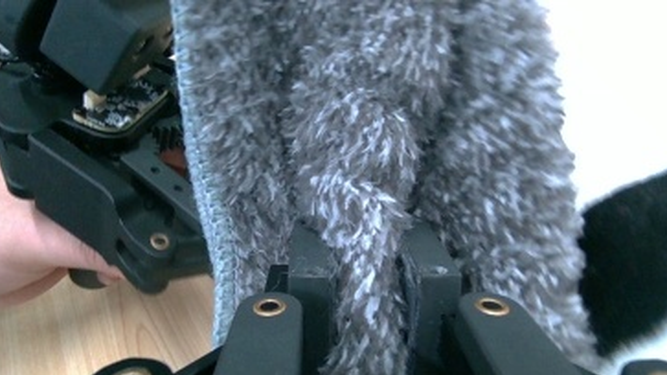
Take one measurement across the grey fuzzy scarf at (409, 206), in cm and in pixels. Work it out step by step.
True size ≈ 8.1 cm
Opposite edges: (204, 233), (572, 185)
Size in the image = √((572 − 204)² + (233 − 185)²) = 371 px
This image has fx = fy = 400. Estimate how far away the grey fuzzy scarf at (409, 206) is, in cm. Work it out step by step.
Depth = focal length × true size ÷ size in the image = 400 × 8.1 ÷ 371 = 8.7 cm
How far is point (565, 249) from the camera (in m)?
0.084
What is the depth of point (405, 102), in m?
0.085
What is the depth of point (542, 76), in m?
0.081
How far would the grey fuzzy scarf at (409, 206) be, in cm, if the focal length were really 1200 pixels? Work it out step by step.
Depth = focal length × true size ÷ size in the image = 1200 × 8.1 ÷ 371 = 26.2 cm
